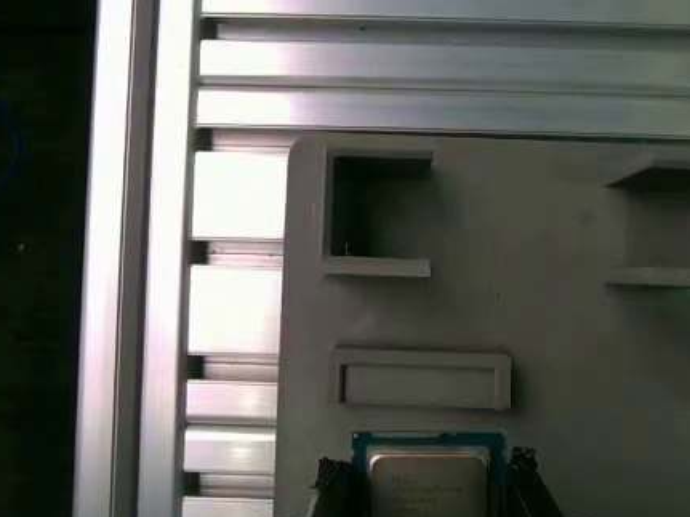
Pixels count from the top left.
1. Where along the depth axis is the cpu at x=428, y=516, counting from the camera?
[A] 0.146 m
[B] 0.093 m
[C] 0.059 m
[D] 0.038 m
A
2. Next: point x=12, y=426 or point x=663, y=319, which is closer to the camera?
[A] point x=663, y=319
[B] point x=12, y=426
A
3. Find the distance between point x=231, y=316 and the camera.
[A] 0.355 m
[B] 0.560 m
[C] 0.225 m
C
